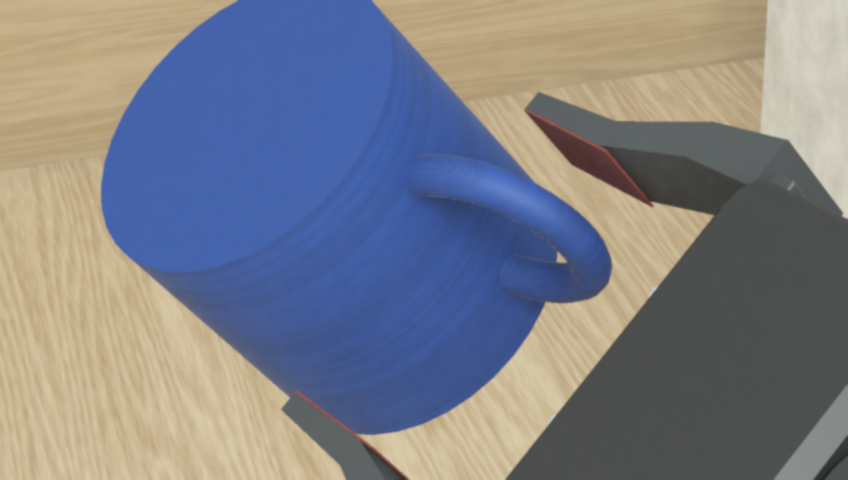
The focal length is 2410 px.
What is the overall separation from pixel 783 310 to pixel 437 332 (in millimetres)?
130

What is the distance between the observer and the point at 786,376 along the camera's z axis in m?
0.461

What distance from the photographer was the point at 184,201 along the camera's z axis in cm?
57.1

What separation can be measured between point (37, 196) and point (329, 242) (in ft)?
8.884

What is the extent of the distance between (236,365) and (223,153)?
2215 millimetres

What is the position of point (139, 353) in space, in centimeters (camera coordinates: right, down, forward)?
(-33.2, 13.2, 280.4)

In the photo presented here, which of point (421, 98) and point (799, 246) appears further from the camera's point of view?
point (421, 98)

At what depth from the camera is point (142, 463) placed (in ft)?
8.448

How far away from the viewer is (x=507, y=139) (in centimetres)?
338.1

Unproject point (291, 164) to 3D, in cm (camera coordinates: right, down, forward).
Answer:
(-3.1, -1.7, 55.7)

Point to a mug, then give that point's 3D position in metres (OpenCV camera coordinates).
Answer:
(339, 212), at (-0.019, -0.006, 0.549)

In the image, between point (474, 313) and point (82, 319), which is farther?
point (82, 319)

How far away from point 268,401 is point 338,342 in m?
2.134

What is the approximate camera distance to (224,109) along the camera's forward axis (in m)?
0.582

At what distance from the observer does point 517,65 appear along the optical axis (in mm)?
3518

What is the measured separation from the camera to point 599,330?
2849 mm

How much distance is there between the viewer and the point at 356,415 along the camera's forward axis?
23.68 inches

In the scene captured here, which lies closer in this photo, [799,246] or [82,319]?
[799,246]
